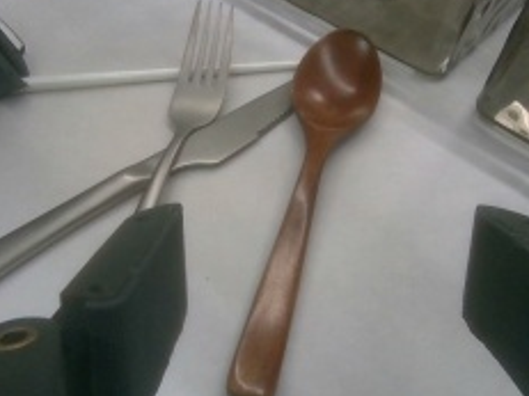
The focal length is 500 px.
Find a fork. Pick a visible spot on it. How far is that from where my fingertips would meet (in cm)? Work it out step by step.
Where the fingertips would meet: pixel (320, 232), depth ~ 11.2 cm
Fork: pixel (204, 62), depth ~ 25.1 cm
Forward = object depth - fingertip depth = 25.1 - 11.2 = 13.9 cm
Right of the fingertips ~ -4.7 cm
Down from the fingertips ~ -7.8 cm
Total distance = sqrt(forward**2 + right**2 + down**2) = sqrt(13.9**2 + (-4.7)**2 + (-7.8)**2) = 16.6 cm
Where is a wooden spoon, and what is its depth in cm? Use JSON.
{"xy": [337, 85], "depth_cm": 22.4}
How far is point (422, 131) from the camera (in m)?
0.235
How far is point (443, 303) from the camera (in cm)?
18.3
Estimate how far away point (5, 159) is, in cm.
21.2
